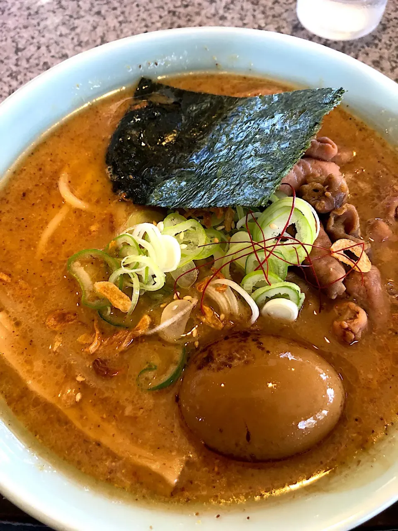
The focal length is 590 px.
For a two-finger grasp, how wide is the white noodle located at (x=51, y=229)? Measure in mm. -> My estimate is 3 mm.
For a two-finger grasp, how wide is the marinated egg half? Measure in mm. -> My estimate is 37 mm.
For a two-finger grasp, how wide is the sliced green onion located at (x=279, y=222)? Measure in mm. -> My estimate is 20 mm.
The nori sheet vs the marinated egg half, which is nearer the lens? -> It looks like the marinated egg half is nearer.
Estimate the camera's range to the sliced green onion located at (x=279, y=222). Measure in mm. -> 201 mm, roughly.
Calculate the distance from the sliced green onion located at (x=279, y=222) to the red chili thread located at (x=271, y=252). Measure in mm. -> Approximately 12 mm.
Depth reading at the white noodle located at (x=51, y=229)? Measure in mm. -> 216 mm or so.
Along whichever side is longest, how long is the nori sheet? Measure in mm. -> close to 88 mm
